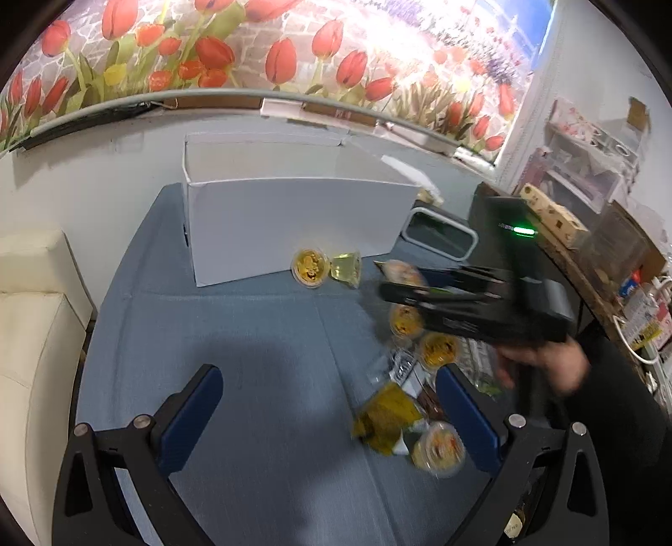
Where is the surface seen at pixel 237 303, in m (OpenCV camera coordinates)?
(-0.096, 0.013, 0.254)

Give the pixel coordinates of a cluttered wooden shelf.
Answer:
[588, 234]

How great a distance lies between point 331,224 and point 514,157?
0.792 m

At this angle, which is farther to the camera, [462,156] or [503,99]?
[462,156]

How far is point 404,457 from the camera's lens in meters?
0.182

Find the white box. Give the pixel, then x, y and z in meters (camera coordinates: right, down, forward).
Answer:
[293, 222], at (-0.039, -0.070, 0.259)

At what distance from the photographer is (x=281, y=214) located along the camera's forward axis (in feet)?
0.796

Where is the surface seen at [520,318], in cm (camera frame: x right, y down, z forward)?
(13.7, 2.0, 15.1)

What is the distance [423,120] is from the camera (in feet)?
1.714

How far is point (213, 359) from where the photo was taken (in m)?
0.204

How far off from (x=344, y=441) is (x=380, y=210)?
0.856ft

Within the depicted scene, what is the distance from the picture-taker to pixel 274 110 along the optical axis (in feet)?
1.618

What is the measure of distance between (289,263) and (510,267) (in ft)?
0.762

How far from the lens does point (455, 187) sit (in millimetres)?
674

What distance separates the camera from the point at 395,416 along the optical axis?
0.178 m

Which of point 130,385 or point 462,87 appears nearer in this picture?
point 130,385

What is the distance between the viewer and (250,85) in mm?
356

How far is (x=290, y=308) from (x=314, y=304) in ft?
0.090

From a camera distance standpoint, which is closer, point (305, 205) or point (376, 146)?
point (305, 205)
